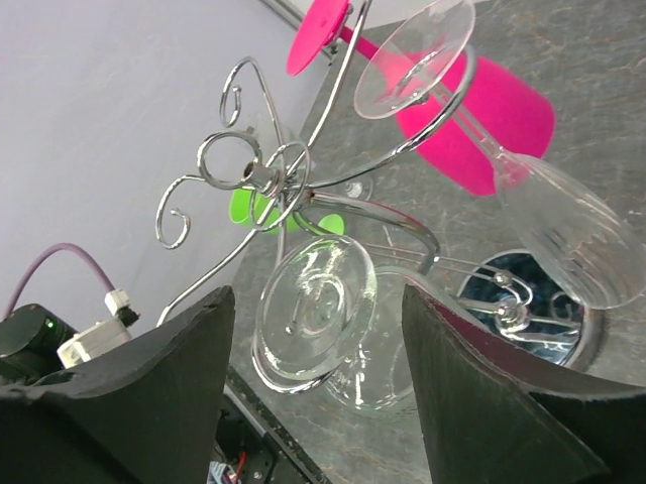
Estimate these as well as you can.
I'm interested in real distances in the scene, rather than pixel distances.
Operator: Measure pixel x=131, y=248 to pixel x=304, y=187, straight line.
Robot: It's about 69.8cm.
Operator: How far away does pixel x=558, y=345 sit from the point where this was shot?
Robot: The camera is 40.3cm from pixel x=558, y=345.
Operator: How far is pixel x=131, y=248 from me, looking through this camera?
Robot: I'd estimate 84.4cm.
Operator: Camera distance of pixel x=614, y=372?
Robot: About 37.0cm.
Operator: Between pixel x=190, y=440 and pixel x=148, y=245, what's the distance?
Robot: Roughly 82.4cm in a straight line.
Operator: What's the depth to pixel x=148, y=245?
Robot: The camera is 86.1cm from pixel x=148, y=245.
